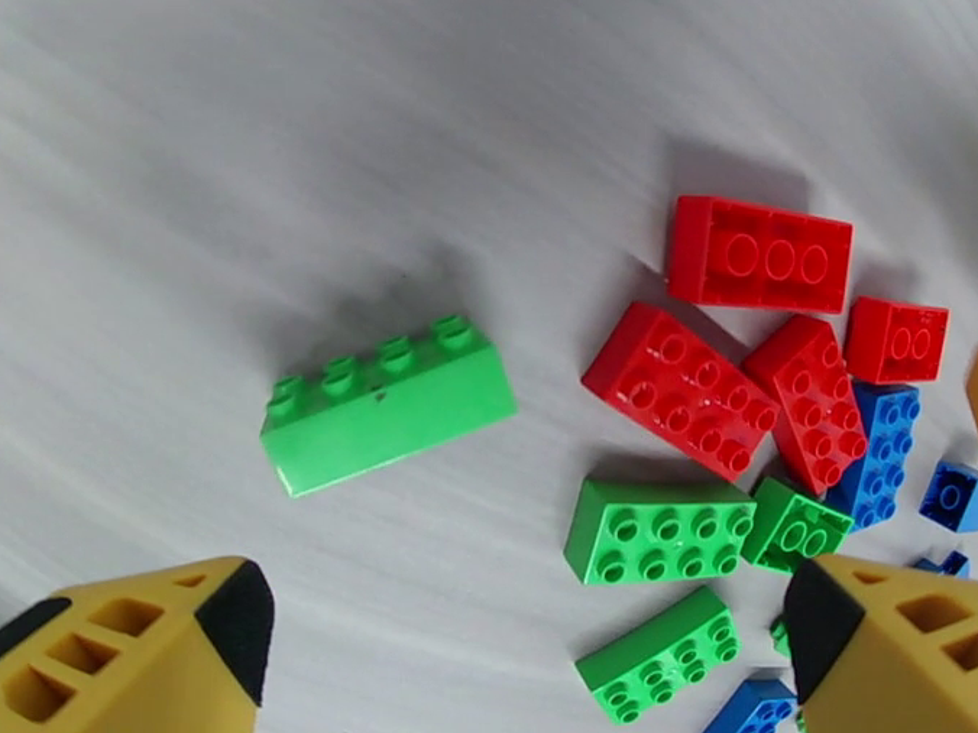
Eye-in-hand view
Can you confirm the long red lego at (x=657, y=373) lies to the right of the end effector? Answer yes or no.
yes
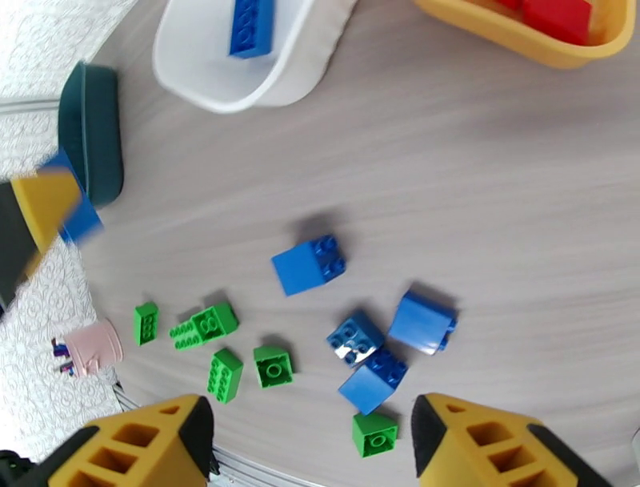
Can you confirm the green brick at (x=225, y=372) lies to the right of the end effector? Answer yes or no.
no
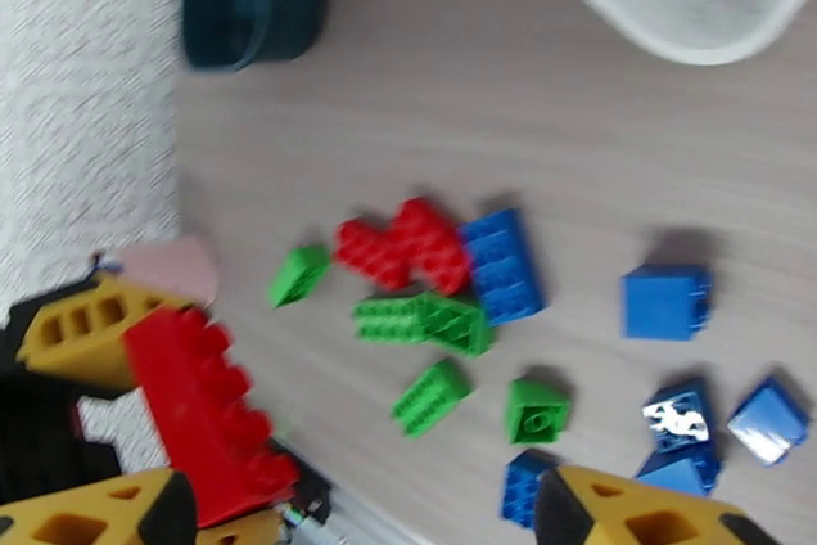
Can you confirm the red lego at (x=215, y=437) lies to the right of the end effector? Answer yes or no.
no
